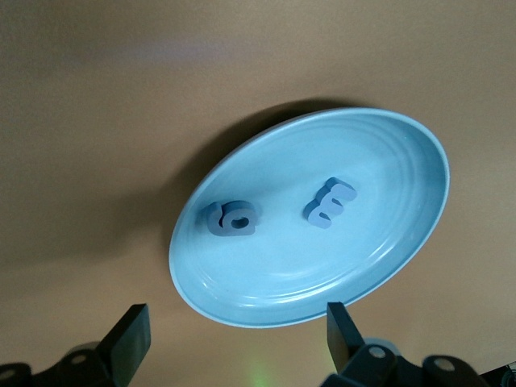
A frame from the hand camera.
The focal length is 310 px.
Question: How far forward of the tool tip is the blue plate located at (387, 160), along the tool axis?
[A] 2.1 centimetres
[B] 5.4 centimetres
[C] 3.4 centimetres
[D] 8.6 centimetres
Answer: B

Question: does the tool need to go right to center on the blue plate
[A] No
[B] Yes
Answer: B

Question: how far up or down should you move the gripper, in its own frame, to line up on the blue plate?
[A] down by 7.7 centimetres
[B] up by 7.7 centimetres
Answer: B

